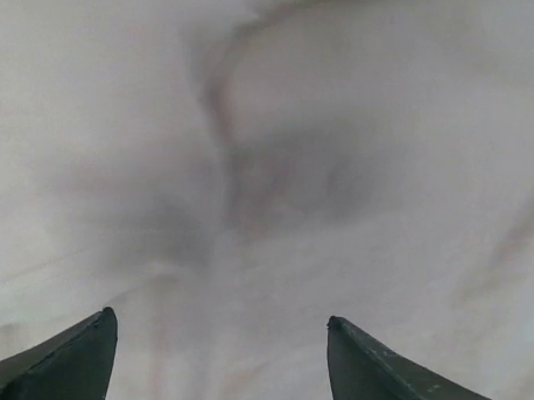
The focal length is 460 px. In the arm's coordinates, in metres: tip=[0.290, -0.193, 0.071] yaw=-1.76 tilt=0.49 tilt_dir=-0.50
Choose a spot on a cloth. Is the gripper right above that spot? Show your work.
Cloth: pixel (386, 159)
Spot straight below the gripper: (205, 256)
Error right in the picture ≈ 0.077 m
Error up in the picture ≈ 0.042 m
Picture right, in the arm's axes = (cos(yaw), sin(yaw)) = (cos(-1.76), sin(-1.76)) = (-0.188, -0.982)
Picture up, in the arm's axes = (-sin(yaw), cos(yaw)) = (0.982, -0.188)
Move = error right × picture right + error up × picture up = 0.077 × (-0.188, -0.982) + 0.042 × (0.982, -0.188) = (0.027, -0.084) m
New position = tip + move = (0.290, -0.193) + (0.027, -0.084) = (0.317, -0.277) m
Length of the move = √(0.027² + (-0.084)²) = 0.088 m
Lined up (within 0.02 m)? 0.088 ≥ 0.02, so no
